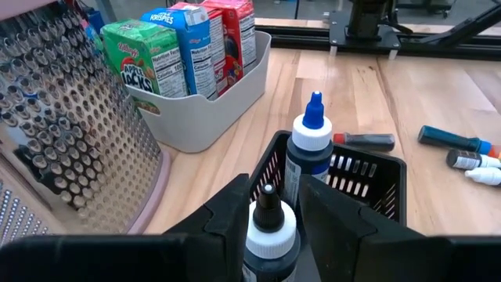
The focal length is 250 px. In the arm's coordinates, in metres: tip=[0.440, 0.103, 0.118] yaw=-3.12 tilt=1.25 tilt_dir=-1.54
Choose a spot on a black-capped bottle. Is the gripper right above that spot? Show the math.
Black-capped bottle: at (268, 230)
Spot straight below the gripper: (275, 202)
Error right in the picture ≈ -0.003 m
Error up in the picture ≈ -0.005 m
Picture right, in the arm's axes = (cos(yaw), sin(yaw)) = (cos(-3.12), sin(-3.12)) = (-1.000, -0.022)
Picture up, in the arm's axes = (-sin(yaw), cos(yaw)) = (0.022, -1.000)
Move = error right × picture right + error up × picture up = -0.003 × (-1.000, -0.022) + (-0.005) × (0.022, -1.000) = (0.003, 0.005) m
New position = tip + move = (0.440, 0.103) + (0.003, 0.005) = (0.443, 0.108) m
Length of the move = √(0.003² + 0.005²) = 0.006 m
Lined up (within 0.02 m)? 0.006 < 0.02, so yes
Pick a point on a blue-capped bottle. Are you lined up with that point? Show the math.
Blue-capped bottle: at (311, 149)
Spot straight below the gripper: (275, 202)
Error right in the picture ≈ 0.029 m
Error up in the picture ≈ 0.062 m
Picture right, in the arm's axes = (cos(yaw), sin(yaw)) = (cos(-3.12), sin(-3.12)) = (-1.000, -0.022)
Picture up, in the arm's axes = (-sin(yaw), cos(yaw)) = (0.022, -1.000)
Move = error right × picture right + error up × picture up = 0.029 × (-1.000, -0.022) + 0.062 × (0.022, -1.000) = (-0.028, -0.063) m
New position = tip + move = (0.440, 0.103) + (-0.028, -0.063) = (0.412, 0.040) m
Length of the move = √((-0.028)² + (-0.063)²) = 0.069 m
Lined up (within 0.02 m)? 0.069 ≥ 0.02, so no
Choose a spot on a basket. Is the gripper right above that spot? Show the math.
Basket: at (368, 169)
Spot straight below the gripper: (275, 202)
Error right in the picture ≈ 0.090 m
Error up in the picture ≈ 0.088 m
Picture right, in the arm's axes = (cos(yaw), sin(yaw)) = (cos(-3.12), sin(-3.12)) = (-1.000, -0.022)
Picture up, in the arm's axes = (-sin(yaw), cos(yaw)) = (0.022, -1.000)
Move = error right × picture right + error up × picture up = 0.090 × (-1.000, -0.022) + 0.088 × (0.022, -1.000) = (-0.088, -0.090) m
New position = tip + move = (0.440, 0.103) + (-0.088, -0.090) = (0.352, 0.013) m
Length of the move = √((-0.088)² + (-0.090)²) = 0.126 m
Lined up (within 0.02 m)? 0.126 ≥ 0.02, so no
